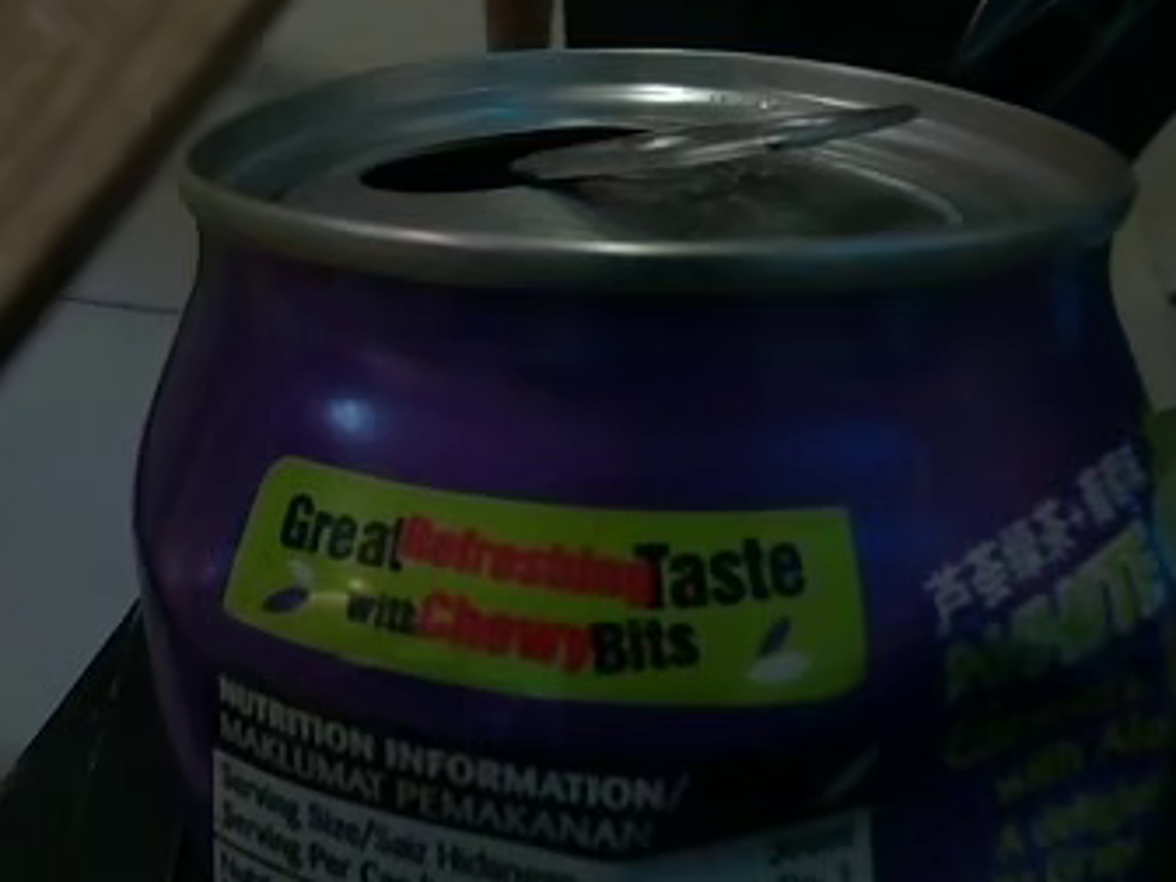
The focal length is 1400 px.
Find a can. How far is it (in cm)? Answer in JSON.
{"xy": [663, 603], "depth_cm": 5.5}
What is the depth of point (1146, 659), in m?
0.061
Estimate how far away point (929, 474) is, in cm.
5.8
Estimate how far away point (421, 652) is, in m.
0.056
